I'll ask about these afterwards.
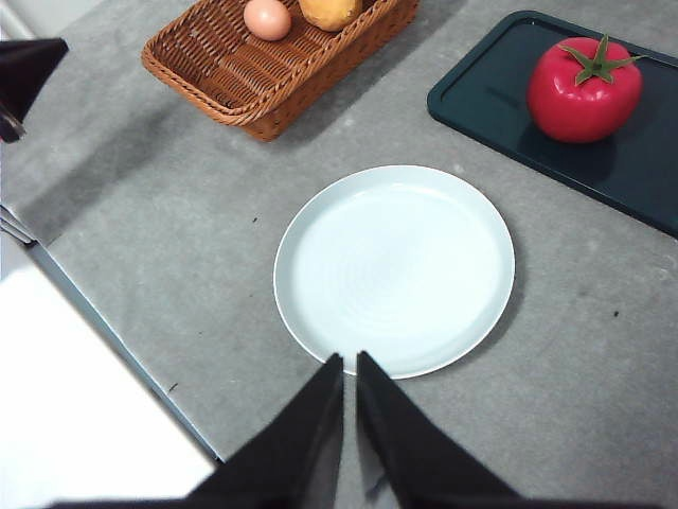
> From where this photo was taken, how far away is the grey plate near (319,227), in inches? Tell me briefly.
The camera is 16.2 inches from the grey plate near (319,227).
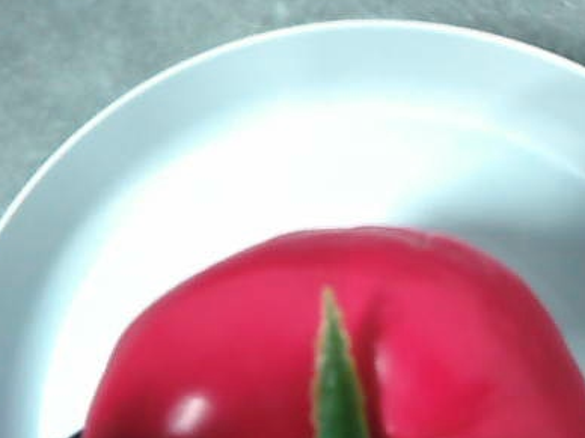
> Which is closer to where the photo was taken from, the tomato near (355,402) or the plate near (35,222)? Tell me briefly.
The closer one is the tomato.
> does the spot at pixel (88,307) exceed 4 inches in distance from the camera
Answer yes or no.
Yes
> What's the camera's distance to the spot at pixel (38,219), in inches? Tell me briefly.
Approximately 6.3 inches.
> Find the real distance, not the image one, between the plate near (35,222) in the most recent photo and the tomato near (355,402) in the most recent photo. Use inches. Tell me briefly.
Somewhere around 4.1 inches.
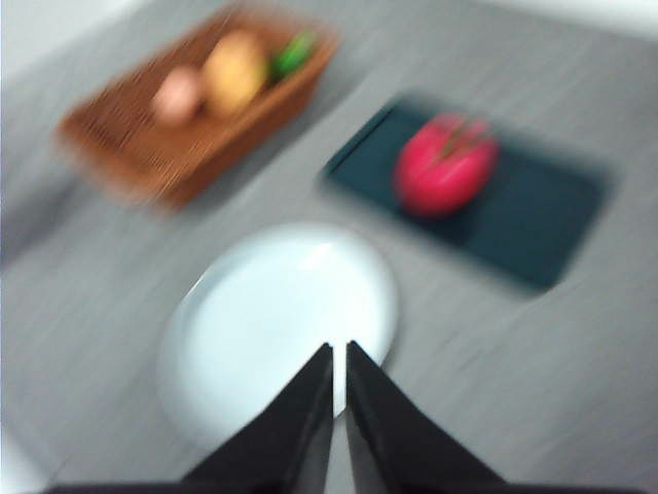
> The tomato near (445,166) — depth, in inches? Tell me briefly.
About 16.4 inches.
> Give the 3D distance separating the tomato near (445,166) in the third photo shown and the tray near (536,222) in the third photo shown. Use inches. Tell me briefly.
Looks like 4.3 inches.
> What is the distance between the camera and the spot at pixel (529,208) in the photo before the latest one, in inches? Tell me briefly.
It's about 5.5 inches away.
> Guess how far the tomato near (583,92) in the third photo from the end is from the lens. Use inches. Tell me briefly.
Somewhere near 13.9 inches.
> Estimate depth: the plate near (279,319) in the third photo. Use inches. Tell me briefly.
16.2 inches, roughly.
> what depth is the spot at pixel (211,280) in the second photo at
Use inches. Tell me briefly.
About 3.9 inches from the camera.
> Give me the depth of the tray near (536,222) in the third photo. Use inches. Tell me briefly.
It's roughly 17.5 inches from the lens.
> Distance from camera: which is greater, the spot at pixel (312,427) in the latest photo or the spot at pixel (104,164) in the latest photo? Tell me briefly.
The farther one is the spot at pixel (104,164) in the latest photo.
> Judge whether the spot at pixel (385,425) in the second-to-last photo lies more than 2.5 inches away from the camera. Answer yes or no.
Yes
